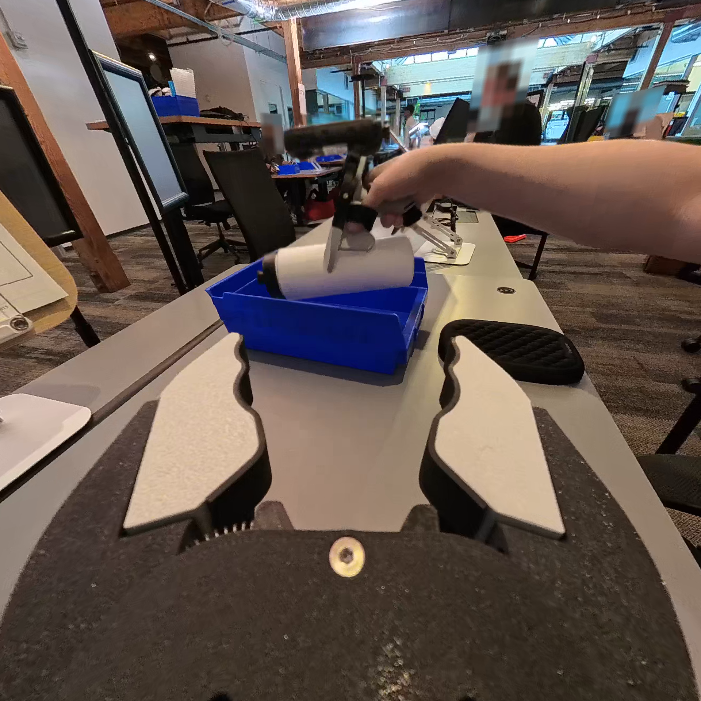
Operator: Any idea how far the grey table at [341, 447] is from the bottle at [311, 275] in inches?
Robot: 8.9 inches.
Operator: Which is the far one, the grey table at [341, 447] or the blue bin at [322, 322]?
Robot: The blue bin.
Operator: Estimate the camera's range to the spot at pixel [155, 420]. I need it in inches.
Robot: 3.1 inches.
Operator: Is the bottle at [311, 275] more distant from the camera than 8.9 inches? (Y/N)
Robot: Y.
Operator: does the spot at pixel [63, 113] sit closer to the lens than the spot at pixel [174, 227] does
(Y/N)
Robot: N.
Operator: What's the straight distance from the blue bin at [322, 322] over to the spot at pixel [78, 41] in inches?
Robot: 76.0 inches.
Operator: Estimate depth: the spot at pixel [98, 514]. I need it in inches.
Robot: 2.3 inches.
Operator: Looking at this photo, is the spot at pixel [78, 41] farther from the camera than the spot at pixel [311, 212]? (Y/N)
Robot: N.
